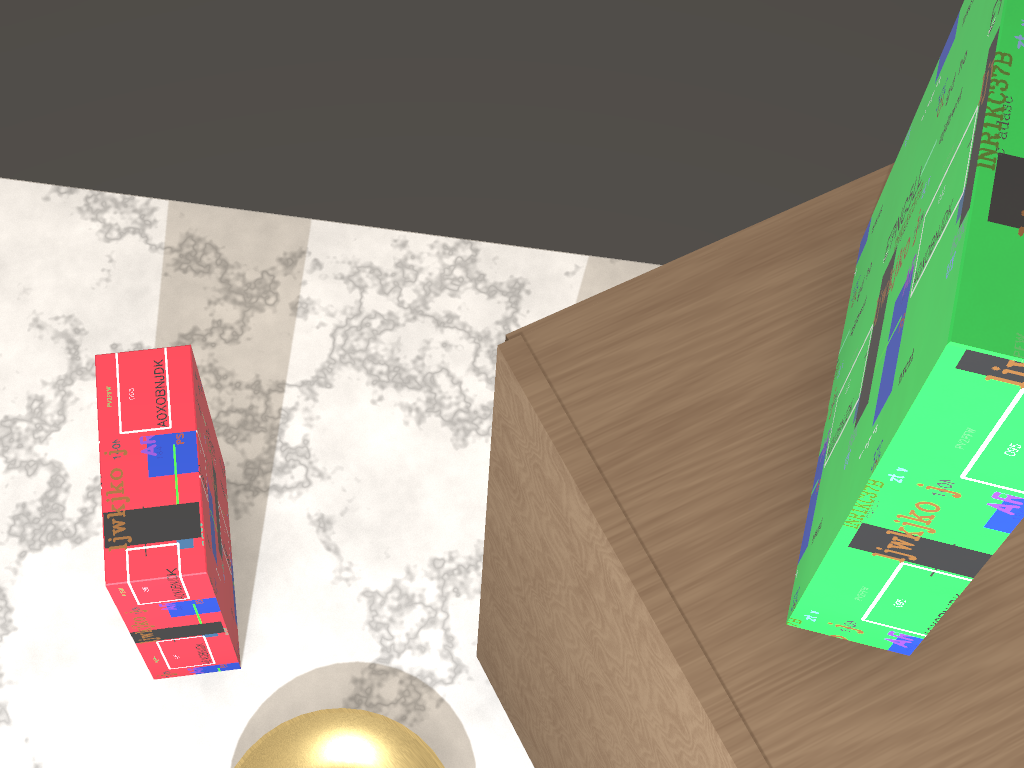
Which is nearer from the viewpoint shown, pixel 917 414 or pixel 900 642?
pixel 917 414

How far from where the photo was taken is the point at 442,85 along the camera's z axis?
7.785 ft

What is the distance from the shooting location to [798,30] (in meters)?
2.434

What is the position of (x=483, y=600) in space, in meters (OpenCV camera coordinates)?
(-0.019, 0.142, 1.165)

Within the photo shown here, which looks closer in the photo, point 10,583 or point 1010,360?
point 1010,360

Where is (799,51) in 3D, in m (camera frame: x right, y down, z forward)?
(0.391, -0.452, 2.418)

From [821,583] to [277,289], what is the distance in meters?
0.768

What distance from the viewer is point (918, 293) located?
62.4 cm

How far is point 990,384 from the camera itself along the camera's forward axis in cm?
55.0

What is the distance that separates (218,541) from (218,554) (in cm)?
1.4

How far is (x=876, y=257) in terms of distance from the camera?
30.84 inches

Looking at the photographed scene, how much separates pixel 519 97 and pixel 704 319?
1563 millimetres

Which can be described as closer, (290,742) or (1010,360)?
(1010,360)

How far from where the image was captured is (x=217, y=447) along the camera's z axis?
1292mm

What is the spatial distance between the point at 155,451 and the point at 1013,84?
68.7 centimetres

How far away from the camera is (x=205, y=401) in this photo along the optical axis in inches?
48.37

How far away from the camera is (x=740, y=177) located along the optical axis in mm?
2328
